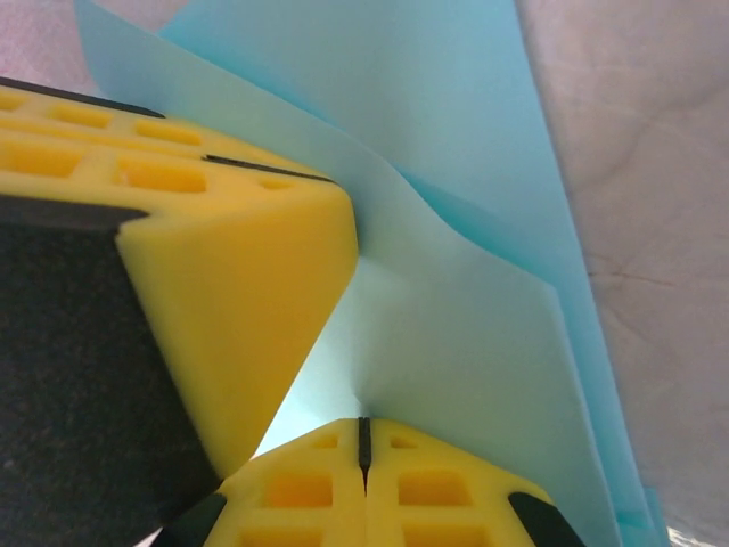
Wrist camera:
How much distance separates the camera from the paper at [478, 319]?
a. 3.4 centimeters b. 6.7 centimeters c. 13.3 centimeters d. 26.1 centimeters

b

What's the distance to the spot at pixel [658, 514] from the camera position?
a. 1.8 centimeters b. 6.6 centimeters c. 3.5 centimeters

b

Tell me the distance from the viewpoint to the spot at pixel [654, 348].
a. 10.1 centimeters b. 5.8 centimeters

b

How far does the camera sit from the spot at pixel [388, 344]?
a. 18.0 centimeters b. 7.8 centimeters c. 11.9 centimeters d. 27.2 centimeters

b

What depth would a depth sensor at the camera report for the spot at pixel [383, 185]?
a. 6.9 centimeters b. 4.5 centimeters

a

Could you estimate how far the spot at pixel [507, 332] is from the camera?
a. 16.3 centimeters b. 6.6 centimeters c. 10.3 centimeters d. 4.2 centimeters

b

